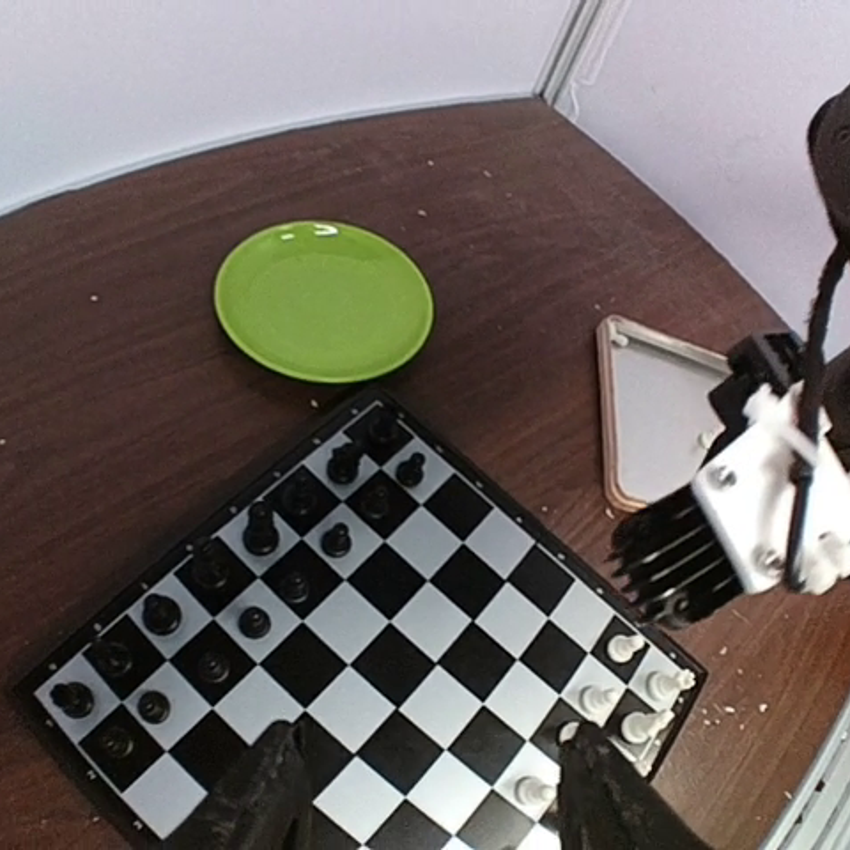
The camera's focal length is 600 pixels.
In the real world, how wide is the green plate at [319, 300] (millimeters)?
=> About 150 millimeters across.
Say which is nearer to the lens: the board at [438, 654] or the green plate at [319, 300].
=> It's the board.
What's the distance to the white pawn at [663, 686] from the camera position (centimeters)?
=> The camera is 30.8 centimeters from the white pawn at [663, 686].
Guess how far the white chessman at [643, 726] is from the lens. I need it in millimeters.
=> About 295 millimeters.
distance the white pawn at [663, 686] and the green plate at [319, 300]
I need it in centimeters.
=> ~33.4 centimeters
